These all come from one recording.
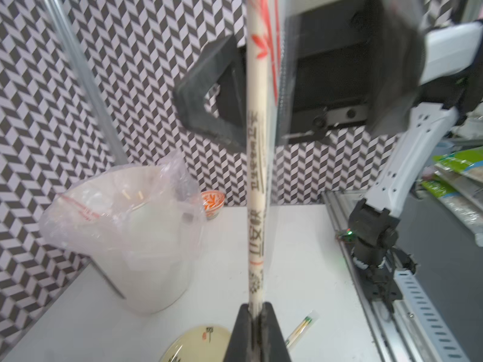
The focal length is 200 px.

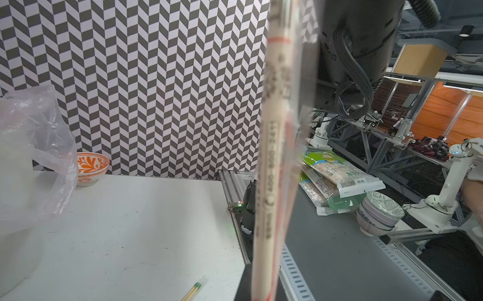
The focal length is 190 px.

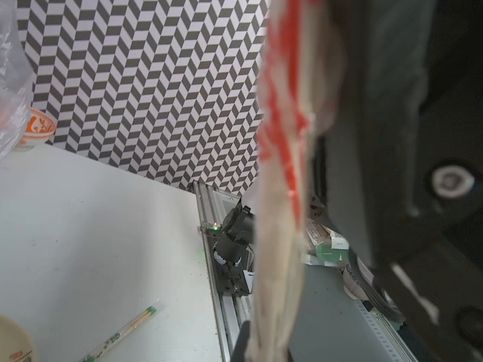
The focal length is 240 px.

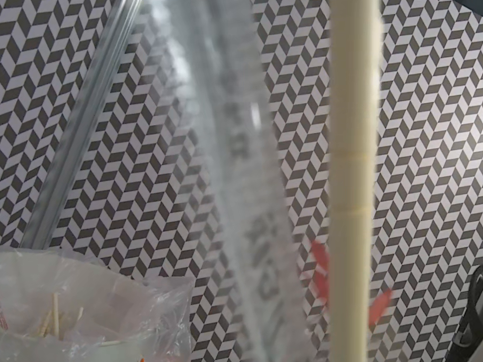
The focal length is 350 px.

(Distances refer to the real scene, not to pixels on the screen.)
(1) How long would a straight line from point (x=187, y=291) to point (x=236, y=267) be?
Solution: It comes to 42.2cm.
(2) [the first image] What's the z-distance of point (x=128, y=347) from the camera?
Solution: Close to 37.2cm.
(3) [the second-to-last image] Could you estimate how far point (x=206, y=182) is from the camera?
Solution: 78.3cm or so.
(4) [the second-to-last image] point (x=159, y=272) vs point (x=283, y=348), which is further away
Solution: Point (x=159, y=272), by depth.
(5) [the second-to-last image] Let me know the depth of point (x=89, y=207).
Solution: About 47.1cm.
